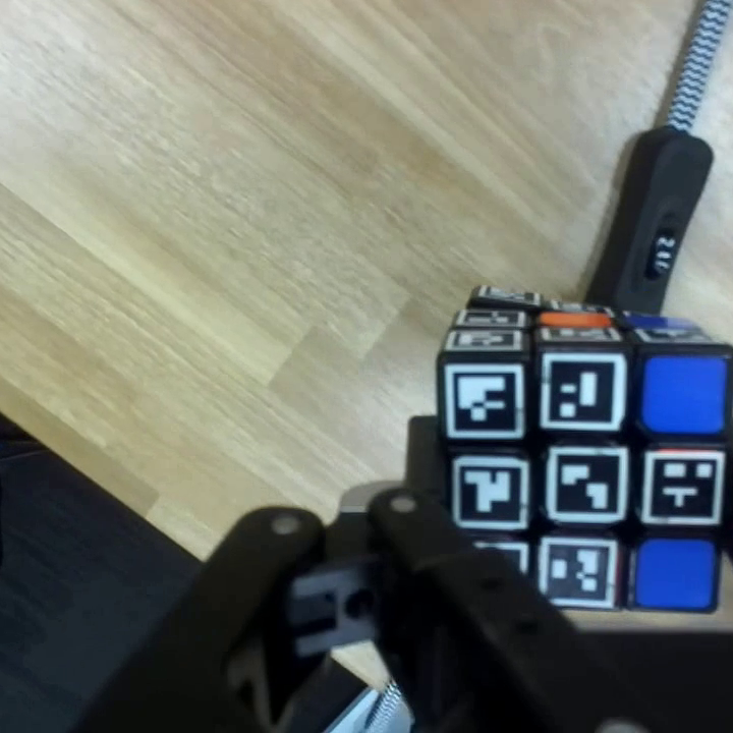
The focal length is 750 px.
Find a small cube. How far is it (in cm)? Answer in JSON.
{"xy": [483, 364], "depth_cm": 13.8}
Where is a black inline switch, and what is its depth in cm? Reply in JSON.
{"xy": [668, 171], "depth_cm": 19.2}
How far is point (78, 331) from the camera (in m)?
0.229
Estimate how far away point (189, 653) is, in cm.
8.9
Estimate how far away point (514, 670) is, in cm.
7.9
